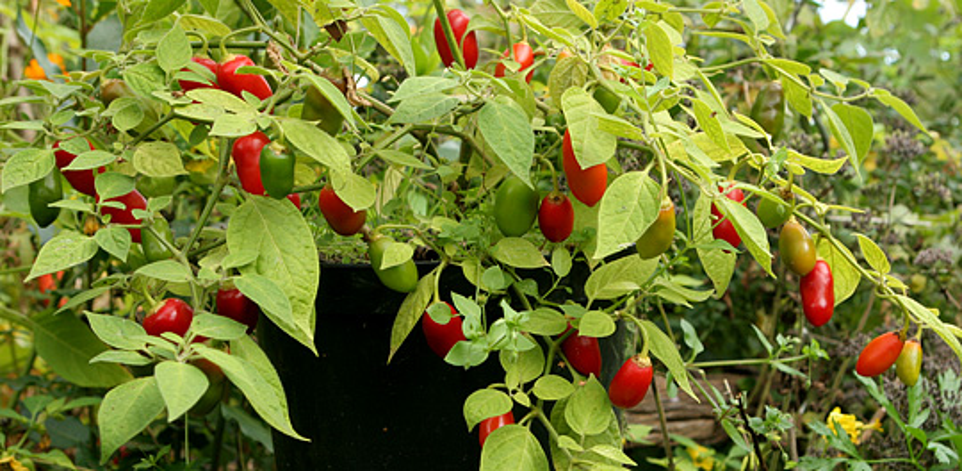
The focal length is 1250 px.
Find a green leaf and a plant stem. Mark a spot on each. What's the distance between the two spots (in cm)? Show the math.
Green leaf: at (280, 256), depth ≈ 60.6 cm
Plant stem: at (745, 363), depth ≈ 79.4 cm
Offset in the image plane ≈ 27.5 cm
Depth offset = 79.4 - 60.6 = 18.8 cm
Distance = √(offset in the image plane² + depth offset²) = √(27.5² + 18.8²) = 33.3 cm
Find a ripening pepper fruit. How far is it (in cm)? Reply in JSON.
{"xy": [583, 177], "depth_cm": 63.0}
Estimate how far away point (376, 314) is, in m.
0.715
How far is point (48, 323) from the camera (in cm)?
86.5
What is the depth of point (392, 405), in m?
0.725
